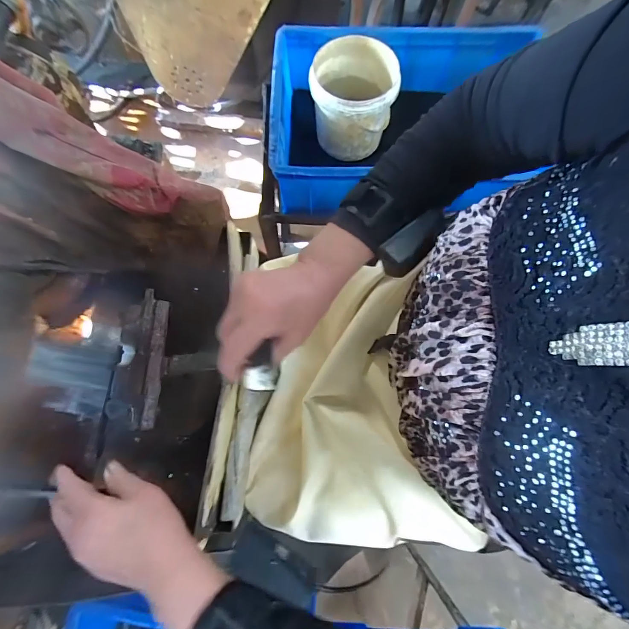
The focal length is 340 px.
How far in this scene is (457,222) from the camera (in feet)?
0.865

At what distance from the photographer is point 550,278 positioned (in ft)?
0.665

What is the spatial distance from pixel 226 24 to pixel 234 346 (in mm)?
1190

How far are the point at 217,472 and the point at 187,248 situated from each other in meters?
0.350

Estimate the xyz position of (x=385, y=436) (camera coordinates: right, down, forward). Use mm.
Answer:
(93, 161, 445)

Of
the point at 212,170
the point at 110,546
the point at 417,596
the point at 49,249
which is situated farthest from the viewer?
the point at 212,170

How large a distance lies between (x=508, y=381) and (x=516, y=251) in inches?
3.36

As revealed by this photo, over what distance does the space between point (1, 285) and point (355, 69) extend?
703 mm

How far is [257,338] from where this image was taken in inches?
11.28

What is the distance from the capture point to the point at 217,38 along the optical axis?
1.066 m

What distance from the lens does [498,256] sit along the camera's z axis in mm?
225

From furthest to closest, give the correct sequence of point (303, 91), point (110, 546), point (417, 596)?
1. point (417, 596)
2. point (303, 91)
3. point (110, 546)

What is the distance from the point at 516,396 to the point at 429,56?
773mm

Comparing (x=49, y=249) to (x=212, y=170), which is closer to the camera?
(x=49, y=249)

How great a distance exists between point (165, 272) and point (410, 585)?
3.328 ft

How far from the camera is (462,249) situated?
0.244 meters

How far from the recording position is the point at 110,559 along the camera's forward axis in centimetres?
26.7

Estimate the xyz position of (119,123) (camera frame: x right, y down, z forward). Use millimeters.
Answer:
(-862, -847, 1497)

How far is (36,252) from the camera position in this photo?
39.3 cm

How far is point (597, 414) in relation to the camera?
0.161m

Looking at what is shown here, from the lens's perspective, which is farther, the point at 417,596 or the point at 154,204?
the point at 417,596

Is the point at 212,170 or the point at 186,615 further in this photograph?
the point at 212,170

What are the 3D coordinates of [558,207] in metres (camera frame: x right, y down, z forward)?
(0.157, -0.069, 0.217)
